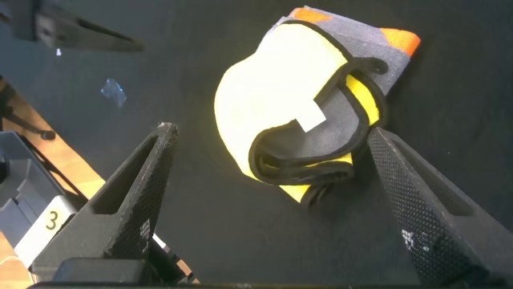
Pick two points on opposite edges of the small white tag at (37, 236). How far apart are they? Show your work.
True span: about 14.6 cm
Edges: (19, 258), (67, 201)
Span in pixels = sqrt((67 - 19)^2 + (258 - 201)^2) = 75 px
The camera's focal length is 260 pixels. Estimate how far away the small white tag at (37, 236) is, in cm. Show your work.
Distance = focal length * true span / span in pixels = 260 * 14.6 / 75 = 50.6 cm
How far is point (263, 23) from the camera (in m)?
0.387
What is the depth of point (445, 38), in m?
0.303
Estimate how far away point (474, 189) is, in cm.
28.9
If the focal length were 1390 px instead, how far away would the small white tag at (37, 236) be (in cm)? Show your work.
Distance = focal length * true span / span in pixels = 1390 * 14.6 / 75 = 270.6 cm
